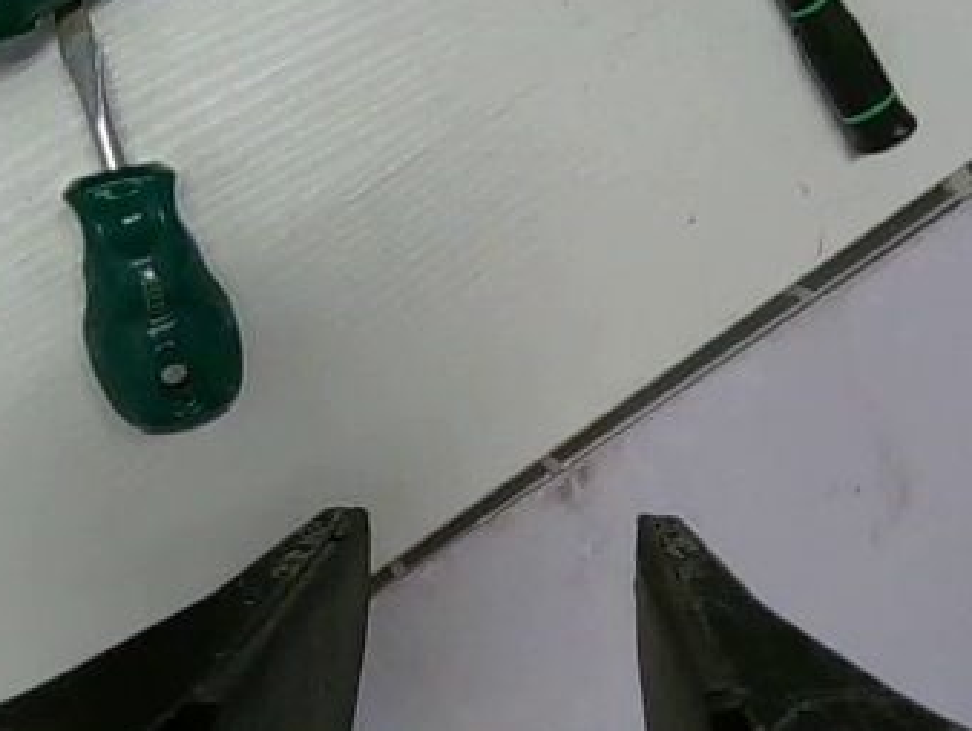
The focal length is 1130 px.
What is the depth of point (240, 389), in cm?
29.1
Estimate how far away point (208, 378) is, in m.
0.257
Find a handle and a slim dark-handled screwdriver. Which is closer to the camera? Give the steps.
Handle: at (162, 326), depth ≈ 25.1 cm
Slim dark-handled screwdriver: at (838, 53), depth ≈ 31.6 cm
Compare the depths: 25.1 < 31.6
Closer: handle
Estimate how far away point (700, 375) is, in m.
0.345
